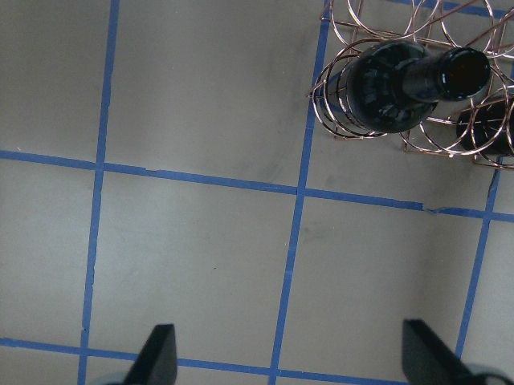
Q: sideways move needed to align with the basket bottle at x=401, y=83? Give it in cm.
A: Right: 8.5 centimeters.
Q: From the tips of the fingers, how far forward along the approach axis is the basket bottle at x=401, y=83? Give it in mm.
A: 102 millimeters.
